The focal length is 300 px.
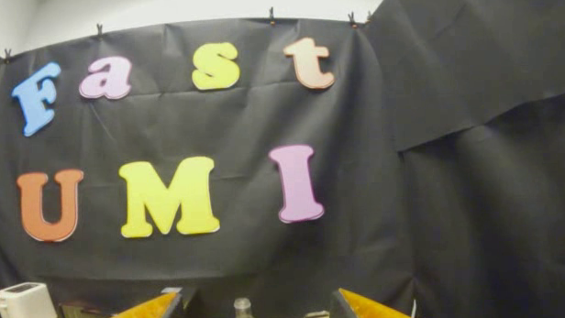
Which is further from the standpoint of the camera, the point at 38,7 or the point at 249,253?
the point at 38,7

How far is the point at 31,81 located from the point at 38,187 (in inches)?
23.18

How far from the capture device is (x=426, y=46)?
2.914 feet

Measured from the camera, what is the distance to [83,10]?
143.8 cm

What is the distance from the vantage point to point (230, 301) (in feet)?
2.96

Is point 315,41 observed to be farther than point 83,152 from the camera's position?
Yes

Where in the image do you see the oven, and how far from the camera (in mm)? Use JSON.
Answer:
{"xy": [80, 317], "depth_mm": 495}

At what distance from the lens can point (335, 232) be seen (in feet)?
3.42

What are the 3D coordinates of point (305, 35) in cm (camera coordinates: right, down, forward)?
(11.9, -64.6, 124.8)

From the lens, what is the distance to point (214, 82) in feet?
3.68

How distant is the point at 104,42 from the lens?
106.5 cm

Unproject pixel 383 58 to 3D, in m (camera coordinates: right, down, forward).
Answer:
(0.445, -0.498, 1.161)

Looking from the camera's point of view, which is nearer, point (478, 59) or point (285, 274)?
point (478, 59)

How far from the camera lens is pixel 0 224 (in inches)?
29.84

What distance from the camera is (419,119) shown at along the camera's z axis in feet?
3.21

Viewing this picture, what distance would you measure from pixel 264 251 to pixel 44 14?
2438mm

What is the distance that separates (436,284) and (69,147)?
1.48m

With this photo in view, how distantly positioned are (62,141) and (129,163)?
1.072 feet
